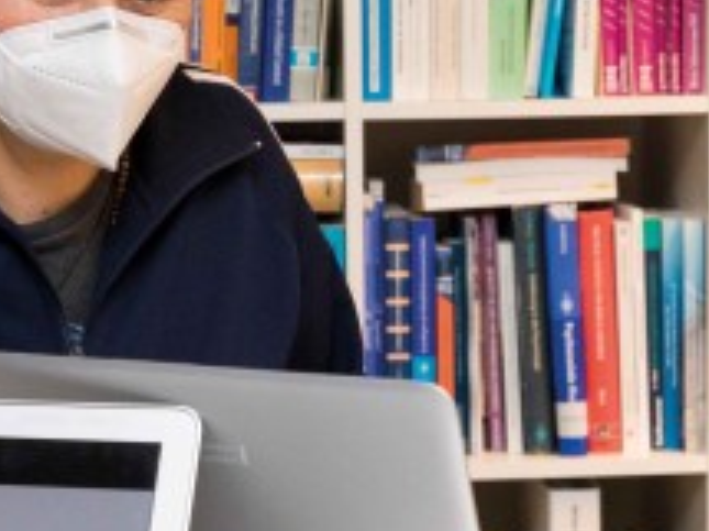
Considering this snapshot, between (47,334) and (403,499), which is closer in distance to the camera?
(403,499)

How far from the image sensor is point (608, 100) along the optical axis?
8.91ft

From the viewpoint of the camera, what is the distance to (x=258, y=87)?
8.96 feet

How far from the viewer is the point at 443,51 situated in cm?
273

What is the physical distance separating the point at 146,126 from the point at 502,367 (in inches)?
38.7

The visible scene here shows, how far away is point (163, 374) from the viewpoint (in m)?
1.16

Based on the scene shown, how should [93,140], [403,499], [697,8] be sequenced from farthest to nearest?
[697,8] → [93,140] → [403,499]

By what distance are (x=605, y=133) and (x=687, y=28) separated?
0.99 ft

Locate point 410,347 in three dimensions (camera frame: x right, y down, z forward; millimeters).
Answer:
(73, 106, 2769)

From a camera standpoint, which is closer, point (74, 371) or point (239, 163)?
point (74, 371)

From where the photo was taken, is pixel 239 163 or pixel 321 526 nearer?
pixel 321 526

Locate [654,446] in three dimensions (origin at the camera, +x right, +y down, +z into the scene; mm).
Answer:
(394, 239, 2798)

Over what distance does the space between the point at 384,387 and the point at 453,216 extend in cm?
182

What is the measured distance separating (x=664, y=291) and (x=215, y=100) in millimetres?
1007

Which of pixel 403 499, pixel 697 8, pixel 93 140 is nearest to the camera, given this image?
pixel 403 499

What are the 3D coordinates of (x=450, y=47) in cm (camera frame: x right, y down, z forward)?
(12, -28, 272)

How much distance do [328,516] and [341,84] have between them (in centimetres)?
169

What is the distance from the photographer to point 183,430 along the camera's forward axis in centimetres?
112

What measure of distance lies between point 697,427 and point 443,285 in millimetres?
383

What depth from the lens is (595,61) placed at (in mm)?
2736

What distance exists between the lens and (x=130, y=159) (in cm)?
189

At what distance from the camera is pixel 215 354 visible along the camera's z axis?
5.95 feet

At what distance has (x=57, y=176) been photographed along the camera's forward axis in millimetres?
1880
